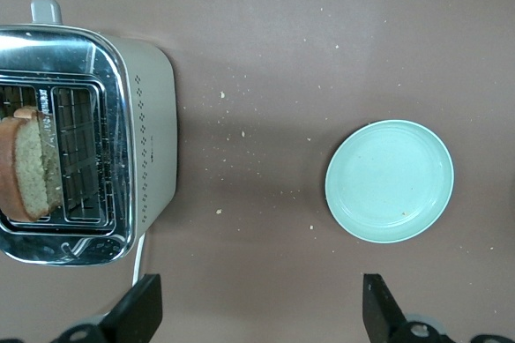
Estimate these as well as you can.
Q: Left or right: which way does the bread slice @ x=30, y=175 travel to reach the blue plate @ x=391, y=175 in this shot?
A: Right.
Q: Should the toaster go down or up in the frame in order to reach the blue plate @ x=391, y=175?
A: Down.
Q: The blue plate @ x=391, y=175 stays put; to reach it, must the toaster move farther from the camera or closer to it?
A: Farther.
